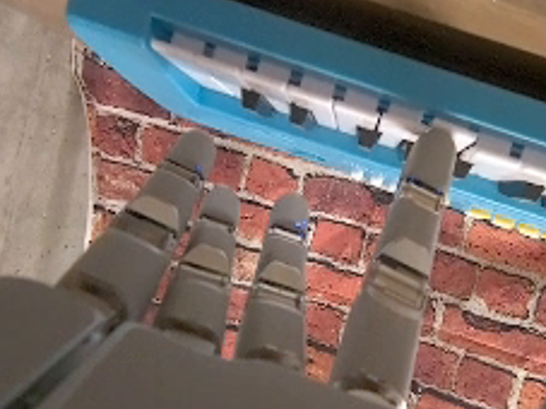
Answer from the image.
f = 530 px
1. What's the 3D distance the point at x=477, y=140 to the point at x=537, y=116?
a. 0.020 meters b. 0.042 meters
a
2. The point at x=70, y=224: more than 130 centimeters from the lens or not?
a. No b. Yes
a
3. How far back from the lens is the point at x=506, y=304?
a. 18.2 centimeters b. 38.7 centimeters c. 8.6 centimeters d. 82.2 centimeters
d
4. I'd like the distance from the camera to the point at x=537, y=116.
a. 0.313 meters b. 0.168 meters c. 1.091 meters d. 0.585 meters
b
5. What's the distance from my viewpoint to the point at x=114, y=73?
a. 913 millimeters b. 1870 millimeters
a
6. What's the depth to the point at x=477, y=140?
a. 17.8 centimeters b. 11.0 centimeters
a
